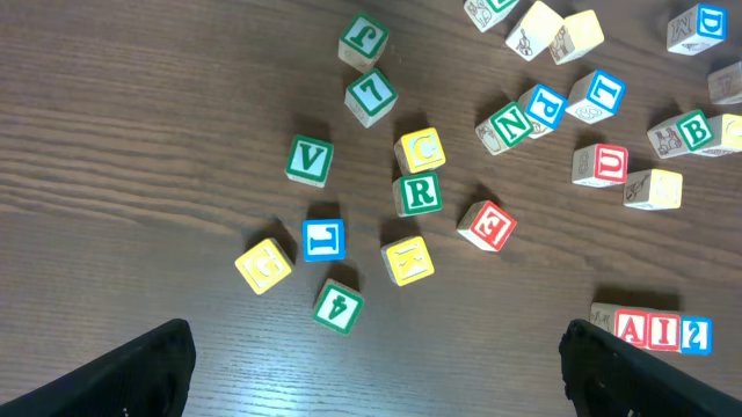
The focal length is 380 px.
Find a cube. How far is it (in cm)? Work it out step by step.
Position in the image: (372, 96)
Edge pixels: (357, 81), (384, 114)
Apparent size = √((384 - 357)² + (114 - 81)²) = 43 px
Physical size ≈ 3.3 cm
Distance = focal length × physical size / apparent size = 380 × 3.3 / 43 = 29.2 cm
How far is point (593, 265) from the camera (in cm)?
33.7
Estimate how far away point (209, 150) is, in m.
0.301
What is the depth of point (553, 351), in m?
0.326
